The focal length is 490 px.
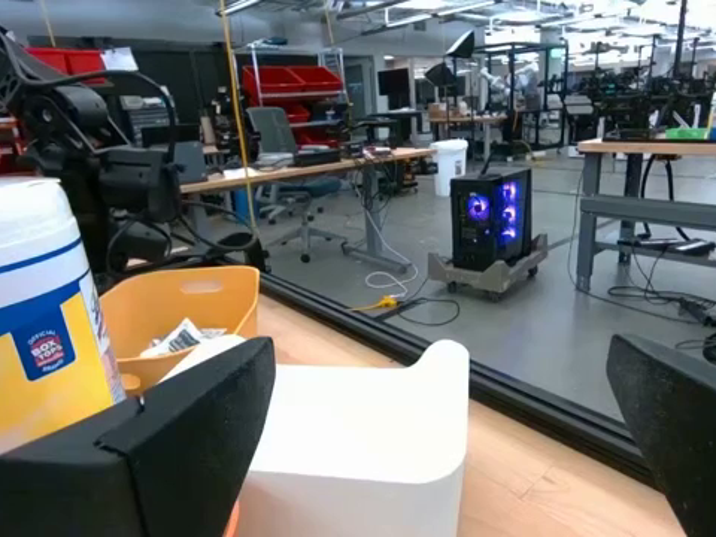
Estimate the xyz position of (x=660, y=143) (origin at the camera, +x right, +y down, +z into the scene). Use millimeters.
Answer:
(1187, -490, 1807)

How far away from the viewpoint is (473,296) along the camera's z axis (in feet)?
9.04

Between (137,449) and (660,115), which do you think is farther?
(660,115)

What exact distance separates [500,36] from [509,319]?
11.564 feet

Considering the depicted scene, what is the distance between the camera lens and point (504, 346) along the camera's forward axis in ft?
7.08

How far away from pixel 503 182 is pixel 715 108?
108.3cm

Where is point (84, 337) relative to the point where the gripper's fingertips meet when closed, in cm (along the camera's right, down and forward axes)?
(-12.0, 0.7, 7.9)

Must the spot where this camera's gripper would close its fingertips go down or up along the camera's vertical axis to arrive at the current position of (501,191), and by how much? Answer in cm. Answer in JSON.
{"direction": "up", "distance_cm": 46.5}

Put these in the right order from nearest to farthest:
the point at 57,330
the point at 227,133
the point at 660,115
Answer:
the point at 57,330, the point at 660,115, the point at 227,133

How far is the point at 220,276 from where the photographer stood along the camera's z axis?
1.766ft

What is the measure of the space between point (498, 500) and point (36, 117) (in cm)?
53.9

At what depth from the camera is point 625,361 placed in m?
0.10

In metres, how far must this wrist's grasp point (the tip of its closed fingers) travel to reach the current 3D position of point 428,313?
2.50

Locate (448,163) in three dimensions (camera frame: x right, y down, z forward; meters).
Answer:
(0.822, -0.949, 4.322)

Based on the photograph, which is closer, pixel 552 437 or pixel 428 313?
pixel 552 437

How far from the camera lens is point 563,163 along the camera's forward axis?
182.73 inches

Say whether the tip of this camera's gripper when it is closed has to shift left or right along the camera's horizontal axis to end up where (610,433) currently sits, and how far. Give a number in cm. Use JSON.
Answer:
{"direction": "right", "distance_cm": 16.3}

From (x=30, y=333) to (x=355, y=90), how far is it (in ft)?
15.77

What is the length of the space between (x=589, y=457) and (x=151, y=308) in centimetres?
44.8

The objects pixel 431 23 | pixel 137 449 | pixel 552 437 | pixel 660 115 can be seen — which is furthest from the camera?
pixel 431 23

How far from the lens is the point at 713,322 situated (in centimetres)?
213.8

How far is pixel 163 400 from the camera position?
0.07 metres

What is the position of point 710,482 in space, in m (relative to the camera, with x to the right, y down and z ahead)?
(0.056, 0.034, 0.072)

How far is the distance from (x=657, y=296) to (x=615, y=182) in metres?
0.70

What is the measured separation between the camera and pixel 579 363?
1.96m

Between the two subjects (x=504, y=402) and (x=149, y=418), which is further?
(x=504, y=402)

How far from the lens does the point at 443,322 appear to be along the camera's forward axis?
8.059 feet
